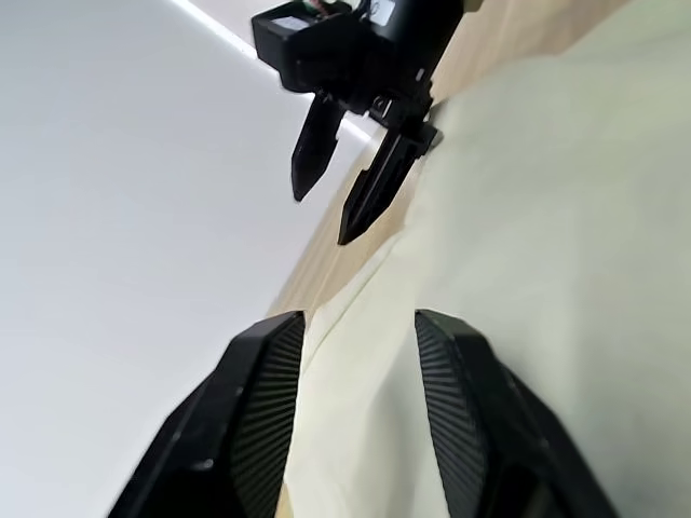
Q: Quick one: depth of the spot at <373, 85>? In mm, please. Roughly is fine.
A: 204 mm
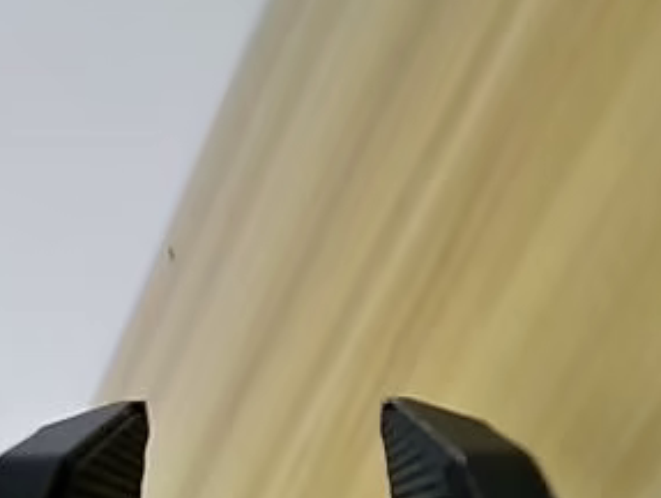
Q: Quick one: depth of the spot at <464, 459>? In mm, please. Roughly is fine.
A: 72 mm
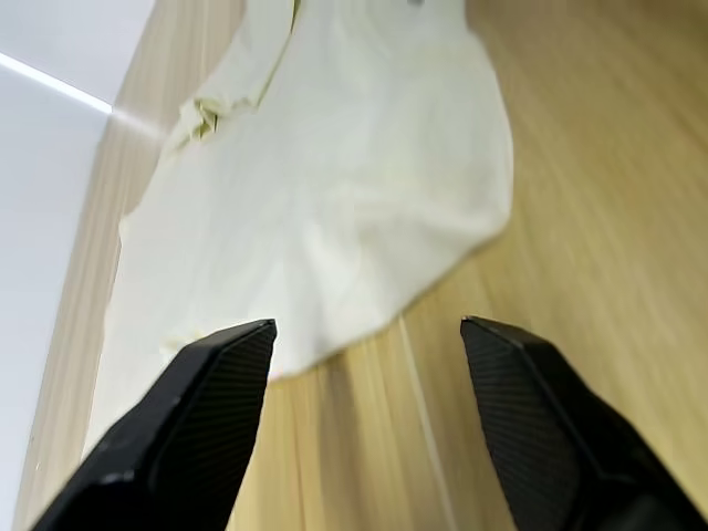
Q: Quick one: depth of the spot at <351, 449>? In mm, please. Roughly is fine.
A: 130 mm
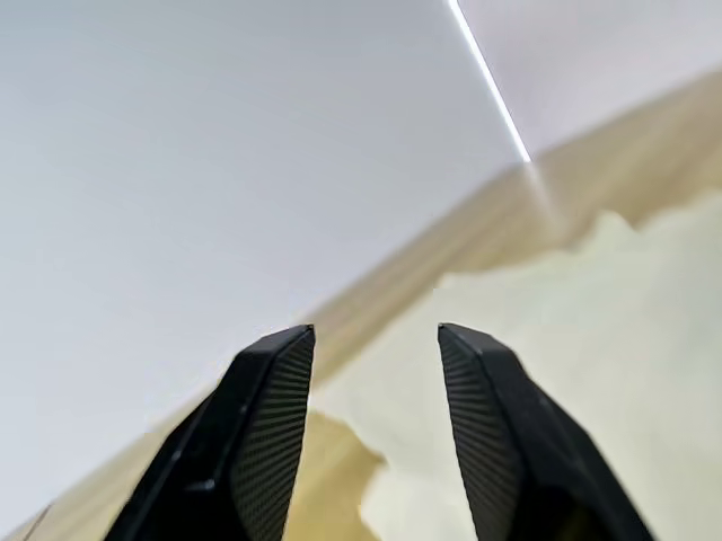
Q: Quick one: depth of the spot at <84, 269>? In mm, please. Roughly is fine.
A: 510 mm
